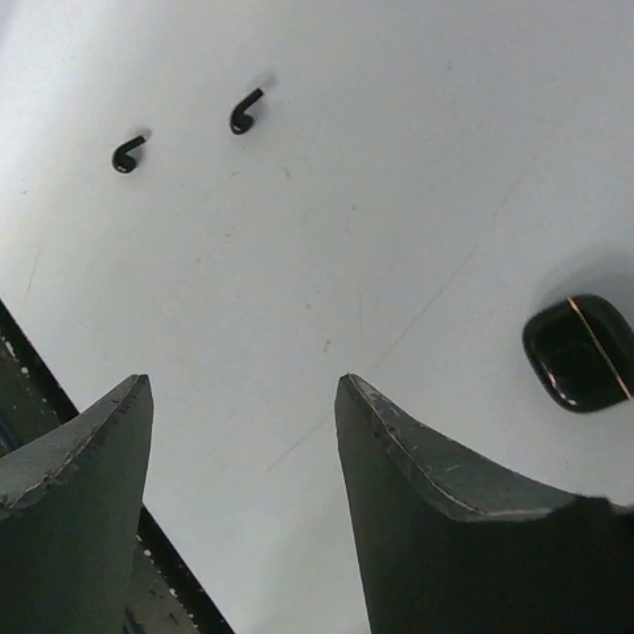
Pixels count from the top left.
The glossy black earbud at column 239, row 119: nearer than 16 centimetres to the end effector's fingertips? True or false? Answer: false
